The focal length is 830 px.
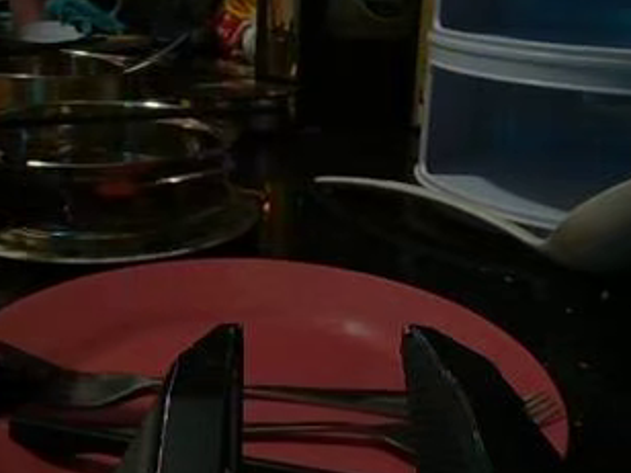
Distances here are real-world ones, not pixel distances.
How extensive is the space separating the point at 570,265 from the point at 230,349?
1.276ft

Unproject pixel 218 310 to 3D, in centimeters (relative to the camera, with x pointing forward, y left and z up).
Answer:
(36.5, 4.4, -3.2)

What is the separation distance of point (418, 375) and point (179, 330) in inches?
10.05

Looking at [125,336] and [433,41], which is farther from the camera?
[433,41]

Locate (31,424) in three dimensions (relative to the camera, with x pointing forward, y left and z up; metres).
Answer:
(0.255, 0.090, -0.059)

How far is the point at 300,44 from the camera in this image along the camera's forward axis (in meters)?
0.77

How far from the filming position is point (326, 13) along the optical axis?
2.471 ft

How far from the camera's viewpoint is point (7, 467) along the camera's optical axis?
233 millimetres

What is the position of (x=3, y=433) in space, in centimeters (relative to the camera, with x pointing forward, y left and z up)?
(25.2, 9.8, -6.2)

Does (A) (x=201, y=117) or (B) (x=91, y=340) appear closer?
(B) (x=91, y=340)

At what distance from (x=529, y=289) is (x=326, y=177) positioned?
0.20 m

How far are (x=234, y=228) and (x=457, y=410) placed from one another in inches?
15.61

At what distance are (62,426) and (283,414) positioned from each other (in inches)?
2.96

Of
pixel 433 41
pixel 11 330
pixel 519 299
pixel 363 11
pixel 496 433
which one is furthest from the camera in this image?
pixel 363 11

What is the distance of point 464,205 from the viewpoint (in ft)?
1.72

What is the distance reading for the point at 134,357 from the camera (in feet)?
1.06

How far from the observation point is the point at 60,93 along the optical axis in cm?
56.9

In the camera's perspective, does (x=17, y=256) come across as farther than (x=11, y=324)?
Yes

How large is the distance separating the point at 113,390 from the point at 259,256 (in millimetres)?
180

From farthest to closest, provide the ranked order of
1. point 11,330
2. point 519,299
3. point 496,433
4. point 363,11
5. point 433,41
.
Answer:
point 363,11 → point 433,41 → point 519,299 → point 11,330 → point 496,433

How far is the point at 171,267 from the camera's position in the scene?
14.93 inches

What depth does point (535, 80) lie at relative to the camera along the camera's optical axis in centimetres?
48.1

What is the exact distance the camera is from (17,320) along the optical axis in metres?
0.32
